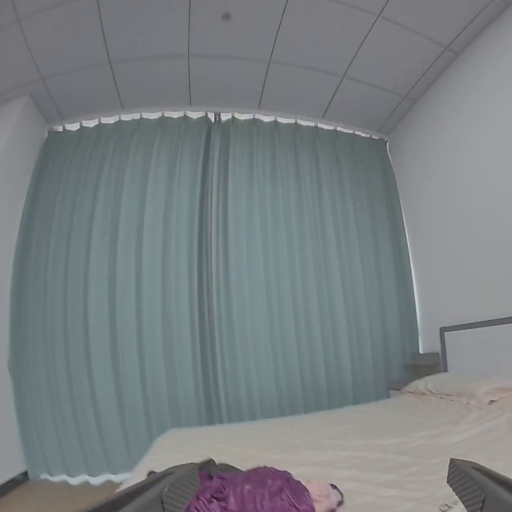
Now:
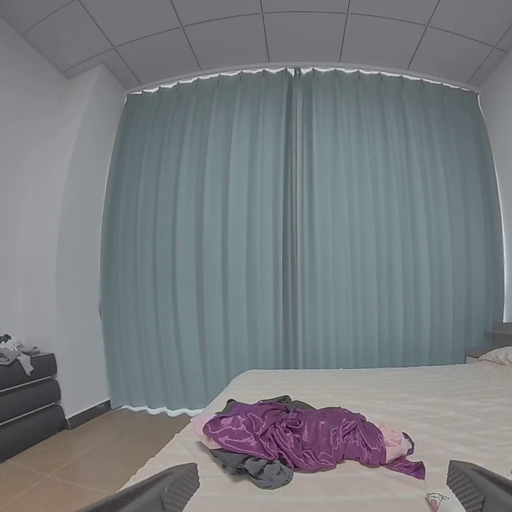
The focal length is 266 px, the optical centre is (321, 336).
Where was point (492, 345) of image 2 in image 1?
[412, 376]
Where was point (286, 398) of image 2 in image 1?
[210, 461]
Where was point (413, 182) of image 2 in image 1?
[326, 228]
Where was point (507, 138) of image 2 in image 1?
[413, 182]
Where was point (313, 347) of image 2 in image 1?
[236, 397]
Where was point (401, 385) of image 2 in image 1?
[326, 430]
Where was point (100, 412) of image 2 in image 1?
[18, 483]
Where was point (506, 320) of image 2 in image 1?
[422, 350]
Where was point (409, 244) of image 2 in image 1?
[324, 288]
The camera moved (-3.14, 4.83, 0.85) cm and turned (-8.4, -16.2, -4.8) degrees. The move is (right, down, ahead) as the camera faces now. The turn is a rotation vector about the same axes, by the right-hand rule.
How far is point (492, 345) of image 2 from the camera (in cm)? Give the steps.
Same point in image 1: (412, 376)
Lens distortion: too large to triangulate
Estimated depth ≈ 197.7 cm
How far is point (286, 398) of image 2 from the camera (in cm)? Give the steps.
Same point in image 1: (210, 461)
Lens distortion: too large to triangulate
Estimated depth ≈ 88.4 cm
